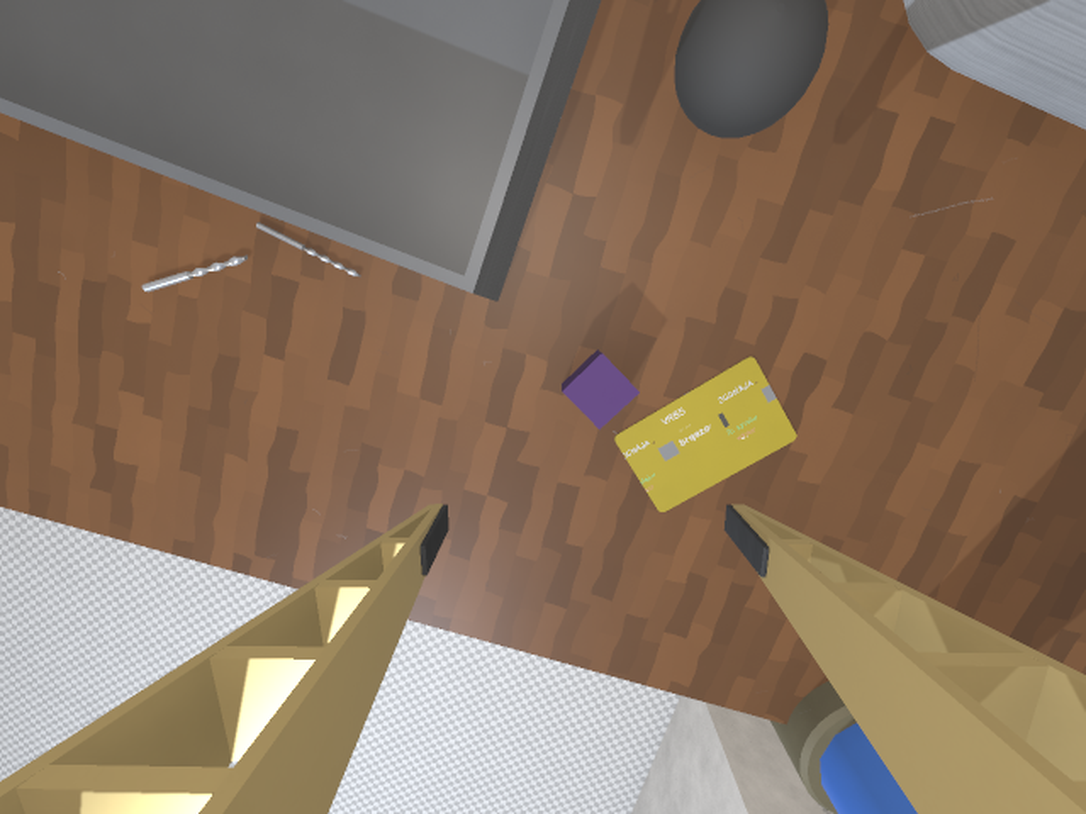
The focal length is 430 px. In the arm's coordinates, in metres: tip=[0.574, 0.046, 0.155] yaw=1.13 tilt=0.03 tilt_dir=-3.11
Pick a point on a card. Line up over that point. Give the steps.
Card: pixel (706, 434)
Spot straight below the gripper: (574, 430)
Error right in the picture: about 0.073 m
Error up in the picture: about -0.002 m
Picture right, in the arm's axes = (cos(yaw), sin(yaw)) = (cos(1.13), sin(1.13)) = (0.427, 0.904)
Picture up, in the arm's axes = (-sin(yaw), cos(yaw)) = (-0.904, 0.427)
Move = error right * picture right + error up * picture up = 0.073 * (0.427, 0.904) + (-0.002) * (-0.904, 0.427) = (0.033, 0.065) m
Goal = tip + move = (0.574, 0.046) + (0.033, 0.065) = (0.607, 0.111) m
Distance to move = sqrt(0.033^2 + 0.065^2) = 0.073 m
Lined up before the move (within 0.02 m)? 0.073 >= 0.02, so no
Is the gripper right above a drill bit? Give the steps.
Drill bit: pixel (302, 246)
Spot straight below the gripper: (574, 430)
Error right in the picture: about -0.142 m
Error up in the picture: about 0.100 m
Picture right, in the arm's axes = (cos(yaw), sin(yaw)) = (cos(1.13), sin(1.13)) = (0.427, 0.904)
Picture up, in the arm's axes = (-sin(yaw), cos(yaw)) = (-0.904, 0.427)
Move = error right * picture right + error up * picture up = -0.142 * (0.427, 0.904) + 0.100 * (-0.904, 0.427) = (-0.151, -0.086) m
Goal = tip + move = (0.574, 0.046) + (-0.151, -0.086) = (0.423, -0.040) m
Distance to move = sqrt((-0.151)^2 + (-0.086)^2) = 0.174 m
Lined up (within 0.02 m)? 0.174 >= 0.02, so no
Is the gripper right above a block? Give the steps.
Block: pixel (599, 389)
Spot straight below the gripper: (574, 430)
Error right in the picture: about 0.011 m
Error up in the picture: about 0.027 m
Picture right, in the arm's axes = (cos(yaw), sin(yaw)) = (cos(1.13), sin(1.13)) = (0.427, 0.904)
Picture up, in the arm's axes = (-sin(yaw), cos(yaw)) = (-0.904, 0.427)
Move = error right * picture right + error up * picture up = 0.011 * (0.427, 0.904) + 0.027 * (-0.904, 0.427) = (-0.020, 0.021) m
Goal = tip + move = (0.574, 0.046) + (-0.020, 0.021) = (0.554, 0.067) m
Distance to move = sqrt((-0.020)^2 + 0.021^2) = 0.029 m
Lined up (within 0.02 m)? 0.029 >= 0.02, so no
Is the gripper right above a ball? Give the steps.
Ball: pixel (747, 61)
Spot straight below the gripper: (574, 430)
Error right in the picture: about 0.061 m
Error up in the picture: about 0.152 m
Picture right, in the arm's axes = (cos(yaw), sin(yaw)) = (cos(1.13), sin(1.13)) = (0.427, 0.904)
Picture up, in the arm's axes = (-sin(yaw), cos(yaw)) = (-0.904, 0.427)
Move = error right * picture right + error up * picture up = 0.061 * (0.427, 0.904) + 0.152 * (-0.904, 0.427) = (-0.111, 0.120) m
Goal = tip + move = (0.574, 0.046) + (-0.111, 0.120) = (0.463, 0.166) m
Distance to move = sqrt((-0.111)^2 + 0.120^2) = 0.163 m
Lined up (within 0.02 m)? 0.163 >= 0.02, so no
